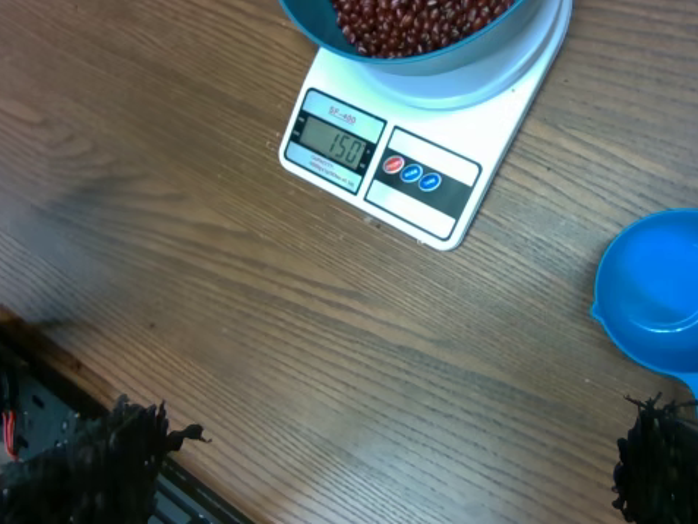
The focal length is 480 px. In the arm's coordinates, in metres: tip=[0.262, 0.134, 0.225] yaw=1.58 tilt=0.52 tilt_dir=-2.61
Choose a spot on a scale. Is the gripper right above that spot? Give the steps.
Scale: at (397, 141)
Spot straight below the gripper: (498, 315)
Gap right in the picture ~ -0.067 m
Gap up in the picture ~ 0.119 m
Picture right, in the arm's axes = (cos(yaw), sin(yaw)) = (cos(1.58), sin(1.58)) = (-0.009, 1.000)
Picture up, in the arm's axes = (-sin(yaw), cos(yaw)) = (-1.000, -0.009)
Move = gap right * picture right + gap up * picture up = -0.067 * (-0.009, 1.000) + 0.119 * (-1.000, -0.009) = (-0.118, -0.068) m
Target = tip + move = (0.262, 0.134) + (-0.118, -0.068) = (0.144, 0.066) m
Length of the move = sqrt((-0.118)**2 + (-0.068)**2) = 0.136 m
Lined up (within 0.02 m)? 0.136 >= 0.02, so no
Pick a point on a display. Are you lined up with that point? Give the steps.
Display: at (328, 141)
Spot straight below the gripper: (498, 315)
Gap right in the picture ~ -0.120 m
Gap up in the picture ~ 0.124 m
Picture right, in the arm's axes = (cos(yaw), sin(yaw)) = (cos(1.58), sin(1.58)) = (-0.009, 1.000)
Picture up, in the arm's axes = (-sin(yaw), cos(yaw)) = (-1.000, -0.009)
Move = gap right * picture right + gap up * picture up = -0.120 * (-0.009, 1.000) + 0.124 * (-1.000, -0.009) = (-0.123, -0.121) m
Target = tip + move = (0.262, 0.134) + (-0.123, -0.121) = (0.139, 0.013) m
Length of the move = sqrt((-0.123)**2 + (-0.121)**2) = 0.173 m
Lined up (within 0.02 m)? 0.173 >= 0.02, so no
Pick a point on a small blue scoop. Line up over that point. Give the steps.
Small blue scoop: at (689, 283)
Spot straight below the gripper: (498, 315)
Gap right in the picture ~ 0.114 m
Gap up in the picture ~ 0.025 m
Picture right, in the arm's axes = (cos(yaw), sin(yaw)) = (cos(1.58), sin(1.58)) = (-0.009, 1.000)
Picture up, in the arm's axes = (-sin(yaw), cos(yaw)) = (-1.000, -0.009)
Move = gap right * picture right + gap up * picture up = 0.114 * (-0.009, 1.000) + 0.025 * (-1.000, -0.009) = (-0.026, 0.114) m
Target = tip + move = (0.262, 0.134) + (-0.026, 0.114) = (0.236, 0.248) m
Length of the move = sqrt((-0.026)**2 + 0.114**2) = 0.117 m
Lined up before the move (within 0.02 m)? 0.117 >= 0.02, so no
